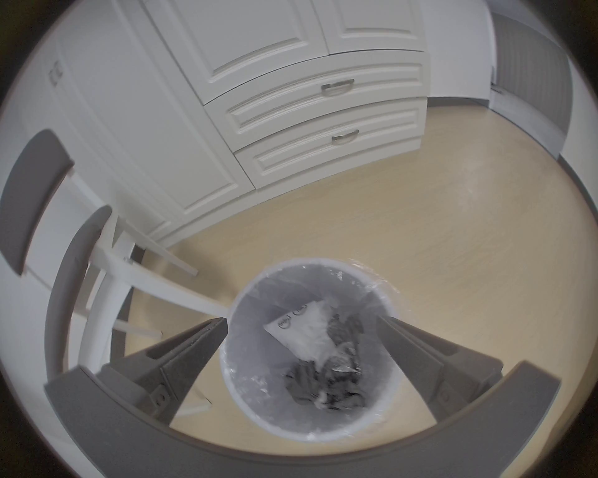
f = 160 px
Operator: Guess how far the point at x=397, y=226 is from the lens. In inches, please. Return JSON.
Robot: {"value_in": 17.9}
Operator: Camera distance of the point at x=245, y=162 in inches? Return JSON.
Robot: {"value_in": 21.2}
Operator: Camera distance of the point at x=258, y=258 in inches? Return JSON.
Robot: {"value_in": 21.8}
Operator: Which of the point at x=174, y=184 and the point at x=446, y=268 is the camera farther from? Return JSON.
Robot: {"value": "point at x=174, y=184"}
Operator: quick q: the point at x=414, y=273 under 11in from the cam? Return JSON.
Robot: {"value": false}
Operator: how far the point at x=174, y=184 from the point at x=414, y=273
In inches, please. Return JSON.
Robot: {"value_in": 34.1}
